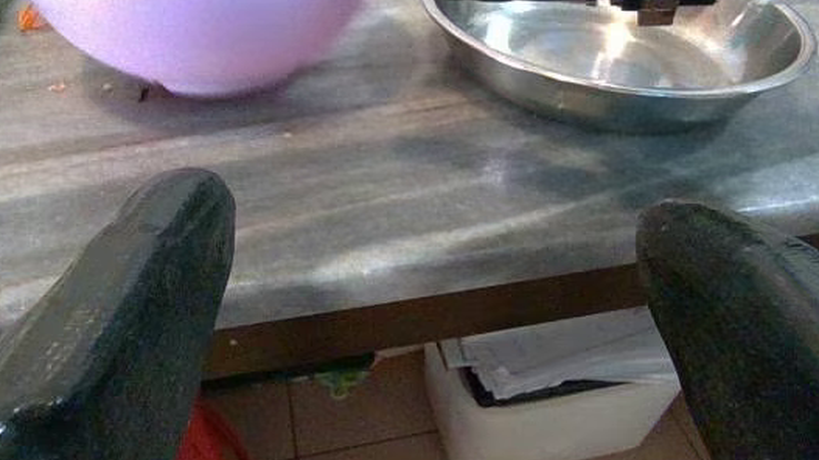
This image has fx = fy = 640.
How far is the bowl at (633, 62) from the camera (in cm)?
23.5
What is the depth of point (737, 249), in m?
0.079
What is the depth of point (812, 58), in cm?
23.3
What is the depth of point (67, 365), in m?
0.058
